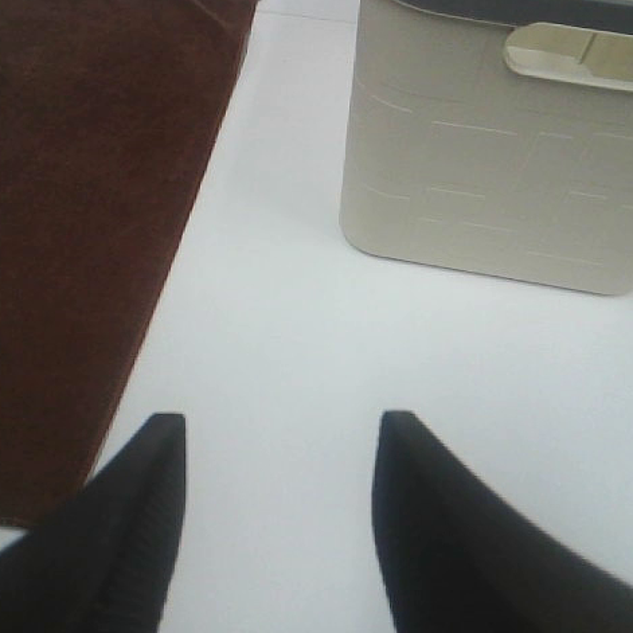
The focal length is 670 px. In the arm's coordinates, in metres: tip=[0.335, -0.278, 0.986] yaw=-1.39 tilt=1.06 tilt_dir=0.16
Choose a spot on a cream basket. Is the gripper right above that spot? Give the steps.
Cream basket: at (523, 149)
Spot straight below the gripper: below the picture
Error right in the picture ≈ 0.141 m
Error up in the picture ≈ 0.238 m
Picture right, in the arm's axes = (cos(yaw), sin(yaw)) = (cos(-1.39), sin(-1.39)) = (0.180, -0.984)
Picture up, in the arm's axes = (-sin(yaw), cos(yaw)) = (0.984, 0.180)
Move = error right × picture right + error up × picture up = 0.141 × (0.180, -0.984) + 0.238 × (0.984, 0.180) = (0.260, -0.096) m
Goal = tip + move = (0.335, -0.278) + (0.260, -0.096) = (0.595, -0.374) m
Distance to move = √(0.260² + (-0.096)²) = 0.277 m
Lined up (within 0.02 m)? 0.277 ≥ 0.02, so no
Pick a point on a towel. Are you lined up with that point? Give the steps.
Towel: at (14, 217)
Spot straight below the gripper: below the picture
Error right in the picture ≈ -0.174 m
Error up in the picture ≈ 0.295 m
Picture right, in the arm's axes = (cos(yaw), sin(yaw)) = (cos(-1.39), sin(-1.39)) = (0.180, -0.984)
Picture up, in the arm's axes = (-sin(yaw), cos(yaw)) = (0.984, 0.180)
Move = error right × picture right + error up × picture up = -0.174 × (0.180, -0.984) + 0.295 × (0.984, 0.180) = (0.259, 0.224) m
Goal = tip + move = (0.335, -0.278) + (0.259, 0.224) = (0.594, -0.054) m
Distance to move = √(0.259² + 0.224²) = 0.342 m
Lined up (within 0.02 m)? 0.342 ≥ 0.02, so no
